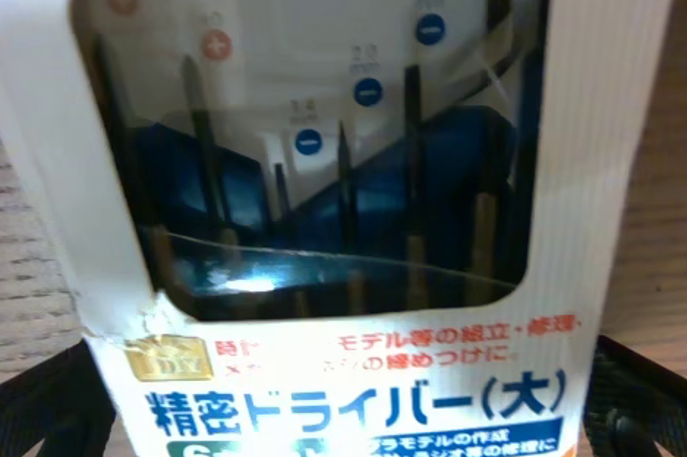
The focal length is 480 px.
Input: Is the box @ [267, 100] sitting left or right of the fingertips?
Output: left
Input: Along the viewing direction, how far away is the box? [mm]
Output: 67 millimetres
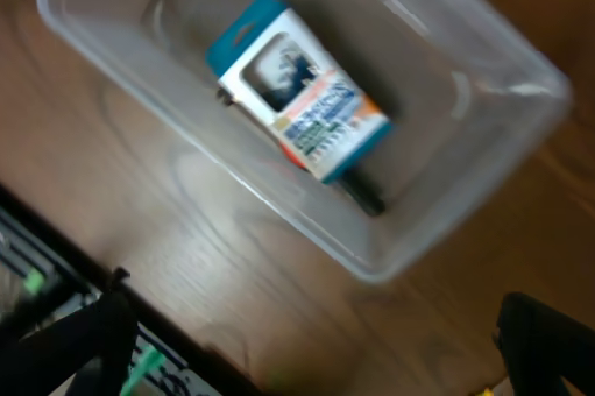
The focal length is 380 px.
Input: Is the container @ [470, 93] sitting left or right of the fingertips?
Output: right
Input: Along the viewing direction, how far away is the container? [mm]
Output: 328 millimetres
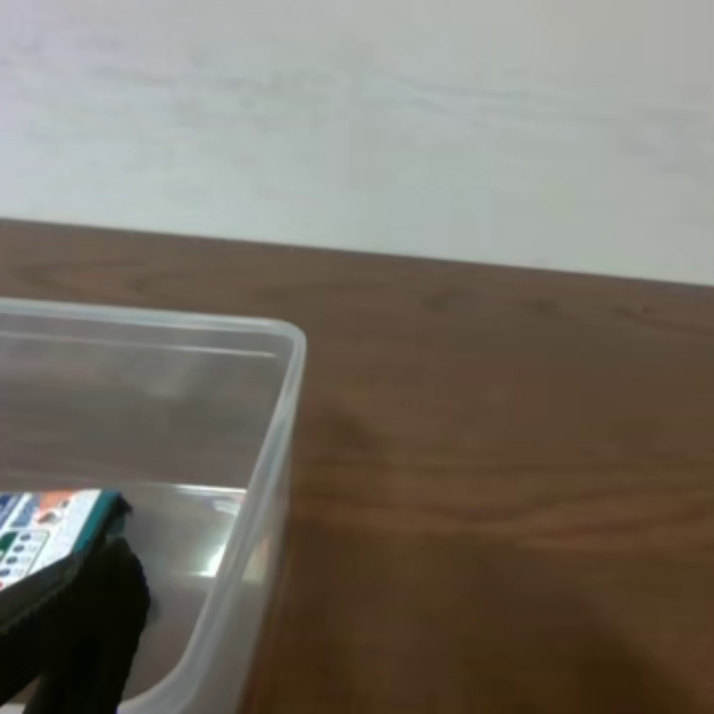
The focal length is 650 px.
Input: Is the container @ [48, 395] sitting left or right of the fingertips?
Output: left
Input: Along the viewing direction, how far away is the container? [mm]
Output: 306 millimetres
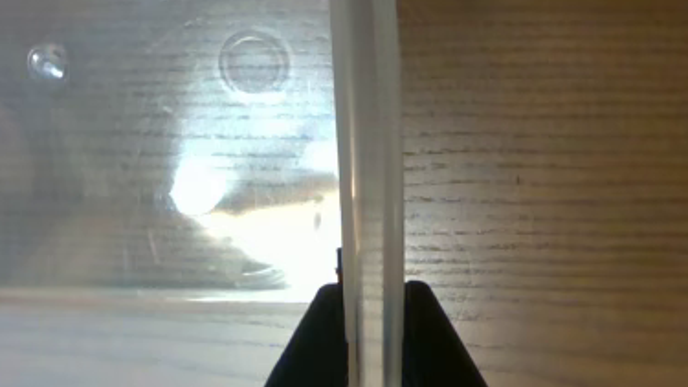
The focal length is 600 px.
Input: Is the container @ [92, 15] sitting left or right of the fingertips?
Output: left
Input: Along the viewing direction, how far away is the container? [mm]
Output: 166 millimetres
